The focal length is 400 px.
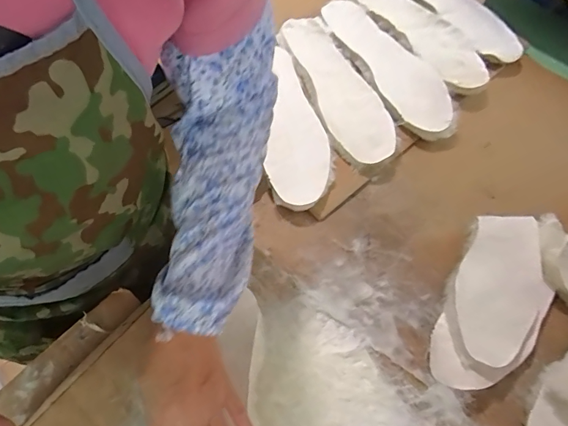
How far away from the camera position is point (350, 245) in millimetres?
542

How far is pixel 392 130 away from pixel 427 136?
5.7 centimetres

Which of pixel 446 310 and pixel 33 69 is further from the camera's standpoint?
pixel 446 310

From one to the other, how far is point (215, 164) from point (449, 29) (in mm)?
542

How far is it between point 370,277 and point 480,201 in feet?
0.664

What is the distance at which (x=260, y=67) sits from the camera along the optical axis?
327mm

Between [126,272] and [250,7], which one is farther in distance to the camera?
[126,272]

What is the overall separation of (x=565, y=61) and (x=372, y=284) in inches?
21.97

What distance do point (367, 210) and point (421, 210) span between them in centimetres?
7.9

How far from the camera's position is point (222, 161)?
1.100 feet

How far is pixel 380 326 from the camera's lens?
503mm

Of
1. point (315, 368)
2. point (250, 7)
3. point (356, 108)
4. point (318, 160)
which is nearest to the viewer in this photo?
point (250, 7)

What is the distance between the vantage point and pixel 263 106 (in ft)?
1.138

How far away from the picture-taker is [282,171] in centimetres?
54.9

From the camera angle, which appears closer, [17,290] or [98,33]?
[98,33]

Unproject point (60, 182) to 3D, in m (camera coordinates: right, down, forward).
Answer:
(-0.136, -0.019, 0.224)

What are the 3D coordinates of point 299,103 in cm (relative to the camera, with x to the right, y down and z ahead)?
(1.7, -15.7, 60.8)

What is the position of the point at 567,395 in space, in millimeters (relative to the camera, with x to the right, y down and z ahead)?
(291, 195, 462)

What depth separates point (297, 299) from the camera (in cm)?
45.9

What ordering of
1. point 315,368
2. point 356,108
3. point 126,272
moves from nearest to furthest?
point 315,368, point 126,272, point 356,108

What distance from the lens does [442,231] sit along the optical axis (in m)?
0.575

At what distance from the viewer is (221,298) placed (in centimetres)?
32.0

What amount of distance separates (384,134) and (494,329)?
28.4 centimetres
